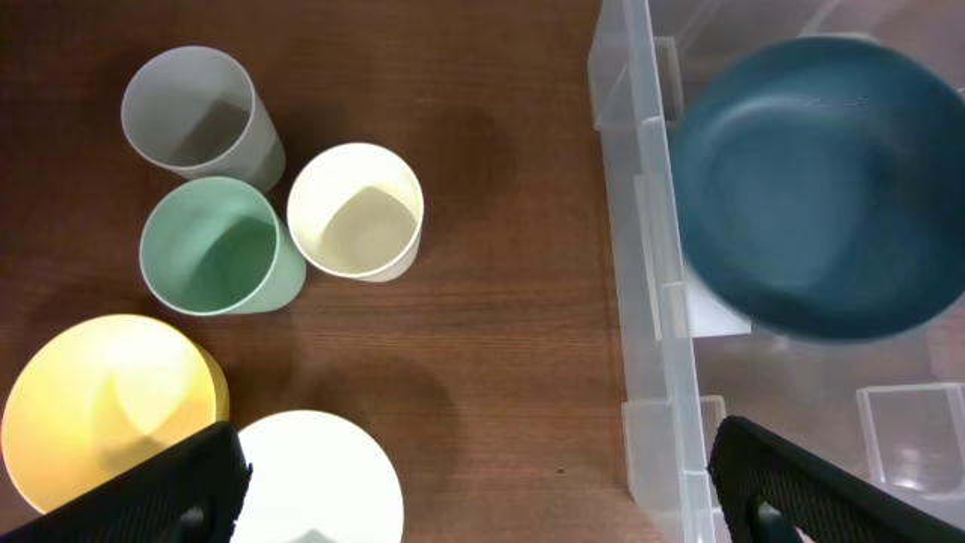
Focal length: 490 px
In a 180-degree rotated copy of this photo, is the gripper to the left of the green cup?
yes
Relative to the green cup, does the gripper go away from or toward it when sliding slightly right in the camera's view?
away from
